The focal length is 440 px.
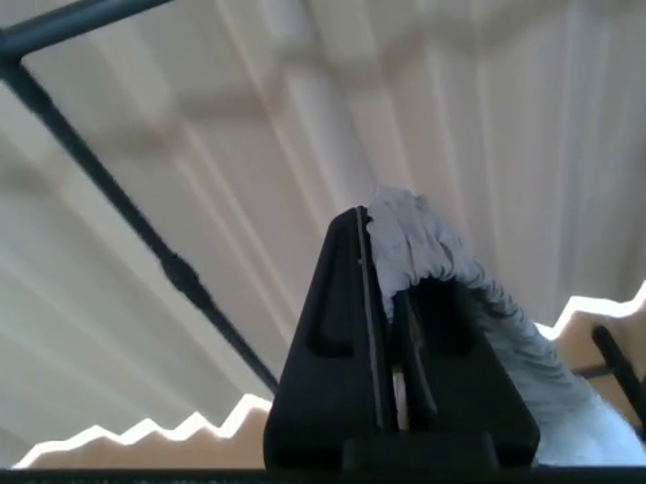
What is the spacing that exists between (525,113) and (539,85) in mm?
54

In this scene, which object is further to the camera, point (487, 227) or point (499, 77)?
point (487, 227)

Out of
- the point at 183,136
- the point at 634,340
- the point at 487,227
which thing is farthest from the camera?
the point at 634,340

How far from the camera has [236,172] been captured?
0.74 m

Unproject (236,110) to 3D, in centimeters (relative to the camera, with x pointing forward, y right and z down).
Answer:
(69.0, -13.5, -20.5)

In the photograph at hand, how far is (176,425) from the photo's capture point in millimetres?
1367

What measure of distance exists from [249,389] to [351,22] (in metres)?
1.04

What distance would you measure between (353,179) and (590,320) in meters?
0.88

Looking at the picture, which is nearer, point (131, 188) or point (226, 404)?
point (131, 188)

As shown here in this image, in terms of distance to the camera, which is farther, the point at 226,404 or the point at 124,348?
the point at 226,404

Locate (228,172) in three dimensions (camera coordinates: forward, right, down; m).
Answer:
(0.734, -0.157, -0.115)

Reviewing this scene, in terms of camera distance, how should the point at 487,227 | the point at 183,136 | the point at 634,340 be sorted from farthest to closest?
the point at 634,340 > the point at 487,227 > the point at 183,136

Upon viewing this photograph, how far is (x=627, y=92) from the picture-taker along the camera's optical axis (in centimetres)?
74.5

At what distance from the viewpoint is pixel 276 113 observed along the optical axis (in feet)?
2.33

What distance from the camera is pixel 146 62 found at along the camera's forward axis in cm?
59.6

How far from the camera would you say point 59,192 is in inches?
30.62

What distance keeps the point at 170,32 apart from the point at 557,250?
2.882 ft

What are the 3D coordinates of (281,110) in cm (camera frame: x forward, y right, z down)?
(70.0, -6.5, -20.9)

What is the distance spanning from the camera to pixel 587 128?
0.78 metres

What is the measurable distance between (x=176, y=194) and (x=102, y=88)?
0.21m

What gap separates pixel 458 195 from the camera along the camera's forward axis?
32.68 inches

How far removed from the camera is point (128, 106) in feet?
2.24

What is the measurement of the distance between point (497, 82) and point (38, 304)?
0.99 metres
